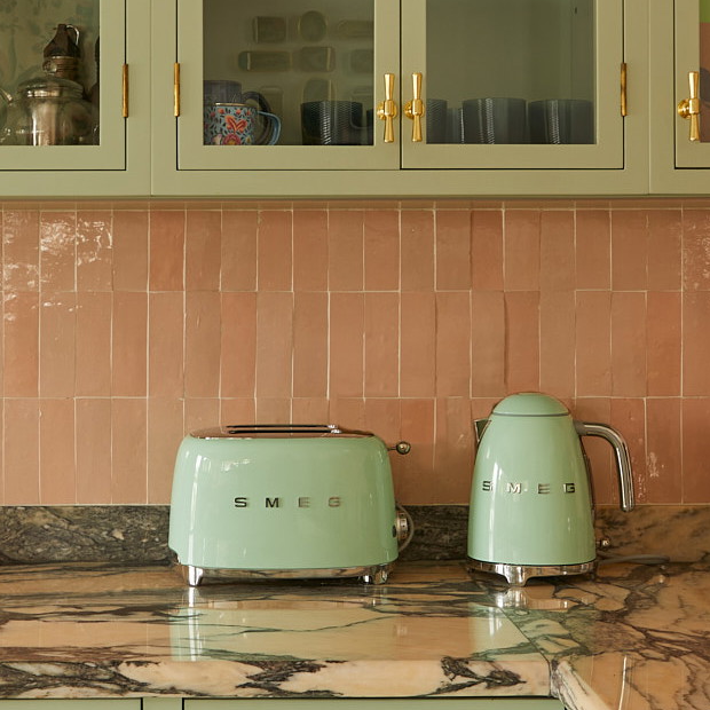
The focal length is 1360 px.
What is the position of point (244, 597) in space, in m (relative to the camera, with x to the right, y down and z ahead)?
(-0.15, 0.32, 1.84)

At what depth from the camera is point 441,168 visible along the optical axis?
5.76ft

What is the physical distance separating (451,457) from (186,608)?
52cm

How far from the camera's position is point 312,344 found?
6.85ft

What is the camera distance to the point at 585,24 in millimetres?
1768

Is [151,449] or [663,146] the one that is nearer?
[663,146]

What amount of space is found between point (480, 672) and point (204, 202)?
2.72 feet

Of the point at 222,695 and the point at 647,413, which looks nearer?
the point at 222,695

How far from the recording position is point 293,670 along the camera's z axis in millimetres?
1518

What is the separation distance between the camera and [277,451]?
6.03ft

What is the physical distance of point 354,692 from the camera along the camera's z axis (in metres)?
1.52

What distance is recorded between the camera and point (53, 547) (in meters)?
2.08

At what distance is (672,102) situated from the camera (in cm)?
176

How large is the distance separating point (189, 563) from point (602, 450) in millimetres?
669

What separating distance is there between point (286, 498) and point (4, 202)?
590 millimetres

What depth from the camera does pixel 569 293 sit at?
211 centimetres

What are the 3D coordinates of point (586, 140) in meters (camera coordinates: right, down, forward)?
(0.30, -0.28, 1.77)

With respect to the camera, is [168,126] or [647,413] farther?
[647,413]

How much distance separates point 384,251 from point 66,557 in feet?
2.21

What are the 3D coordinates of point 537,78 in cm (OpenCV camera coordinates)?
(24, -36, 177)

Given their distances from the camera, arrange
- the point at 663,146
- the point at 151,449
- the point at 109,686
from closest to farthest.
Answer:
1. the point at 109,686
2. the point at 663,146
3. the point at 151,449

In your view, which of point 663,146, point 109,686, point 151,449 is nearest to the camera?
point 109,686

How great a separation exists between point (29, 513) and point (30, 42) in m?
0.73
